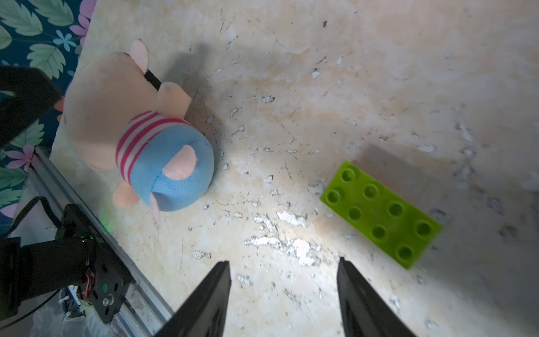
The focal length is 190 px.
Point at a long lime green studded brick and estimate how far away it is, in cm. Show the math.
Pixel: (399, 228)
Endpoints: (363, 234), (394, 192)
Size in the image = √((394 − 363)² + (234 − 192)²) = 52 px
Real size ≈ 3.0 cm
Depth = focal length × real size ÷ size in the image = 190 × 3.0 ÷ 52 = 11.0 cm
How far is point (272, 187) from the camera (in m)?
0.185
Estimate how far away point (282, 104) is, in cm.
18.7
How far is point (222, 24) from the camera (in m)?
0.227
